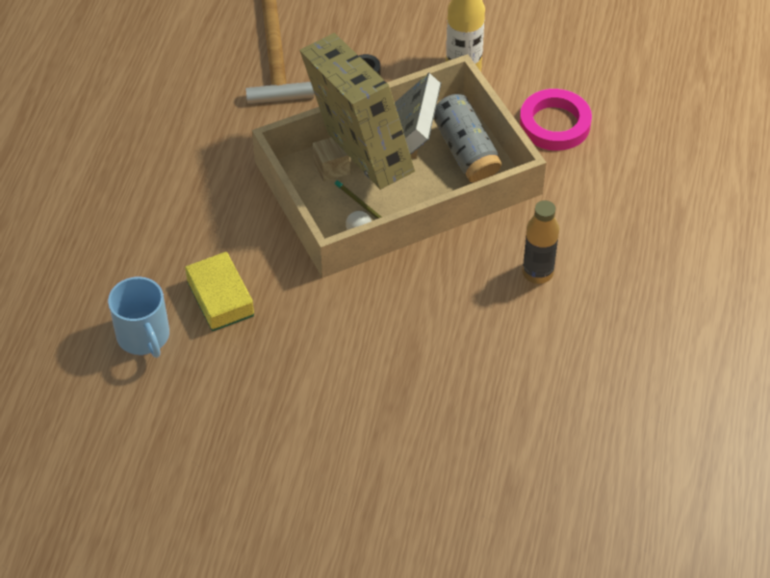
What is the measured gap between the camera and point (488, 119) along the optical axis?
265.1 centimetres

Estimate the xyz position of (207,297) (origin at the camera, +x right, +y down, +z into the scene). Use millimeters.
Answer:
(-261, 12, 2414)

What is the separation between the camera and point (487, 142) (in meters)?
2.563

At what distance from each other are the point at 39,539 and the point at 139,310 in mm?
391

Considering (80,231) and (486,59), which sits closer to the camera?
(80,231)

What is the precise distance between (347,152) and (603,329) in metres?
0.481

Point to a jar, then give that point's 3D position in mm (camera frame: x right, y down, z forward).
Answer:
[466, 138], at (127, -234, 2558)

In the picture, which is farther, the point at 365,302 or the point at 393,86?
the point at 393,86

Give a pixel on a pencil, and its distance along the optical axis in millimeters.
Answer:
(357,199), 2561 millimeters

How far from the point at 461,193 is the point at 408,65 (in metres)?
0.362

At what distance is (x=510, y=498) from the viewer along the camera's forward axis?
225.1 cm

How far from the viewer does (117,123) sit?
2.676m

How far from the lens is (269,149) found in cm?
254.0

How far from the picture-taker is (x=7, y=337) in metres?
2.418

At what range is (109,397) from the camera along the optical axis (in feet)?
7.723

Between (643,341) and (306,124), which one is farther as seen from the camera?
(306,124)

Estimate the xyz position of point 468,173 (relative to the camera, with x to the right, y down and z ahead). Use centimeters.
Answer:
(13.0, -17.9, 256.0)

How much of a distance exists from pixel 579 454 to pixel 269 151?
0.677 metres

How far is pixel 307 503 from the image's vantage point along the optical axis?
7.375ft
